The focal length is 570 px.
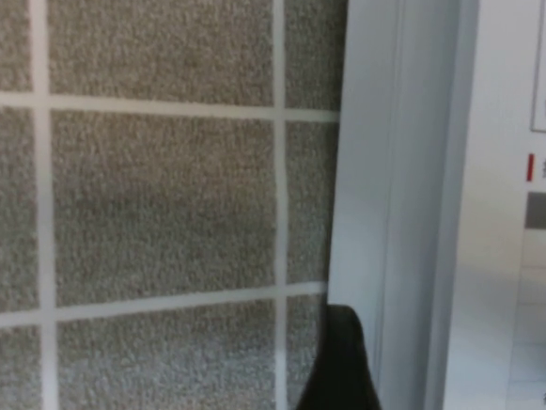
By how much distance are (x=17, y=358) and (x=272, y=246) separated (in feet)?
0.179

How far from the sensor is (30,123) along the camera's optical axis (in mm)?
104

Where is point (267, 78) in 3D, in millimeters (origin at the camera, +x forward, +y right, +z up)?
(124, -1, 28)

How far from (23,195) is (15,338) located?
0.026m

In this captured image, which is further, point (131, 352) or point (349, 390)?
point (131, 352)

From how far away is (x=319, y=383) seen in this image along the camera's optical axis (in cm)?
8.3

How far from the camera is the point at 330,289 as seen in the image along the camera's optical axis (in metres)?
0.128

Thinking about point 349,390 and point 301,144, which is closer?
point 349,390

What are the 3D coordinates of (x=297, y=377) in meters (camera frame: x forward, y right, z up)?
(0.129, 0.006, -0.039)

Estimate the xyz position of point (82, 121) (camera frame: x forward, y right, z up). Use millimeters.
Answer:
(108, -36, 16)

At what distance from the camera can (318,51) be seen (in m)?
0.130

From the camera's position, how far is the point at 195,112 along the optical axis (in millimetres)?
117

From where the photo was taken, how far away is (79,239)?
0.352 feet

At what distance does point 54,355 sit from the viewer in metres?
0.106

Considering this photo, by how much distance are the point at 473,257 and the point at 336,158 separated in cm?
3.7

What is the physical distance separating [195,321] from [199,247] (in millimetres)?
15

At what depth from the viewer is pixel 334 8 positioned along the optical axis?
13.2 cm

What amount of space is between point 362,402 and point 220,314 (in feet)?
0.158

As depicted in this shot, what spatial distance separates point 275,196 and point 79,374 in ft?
0.176

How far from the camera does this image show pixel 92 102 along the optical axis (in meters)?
0.109
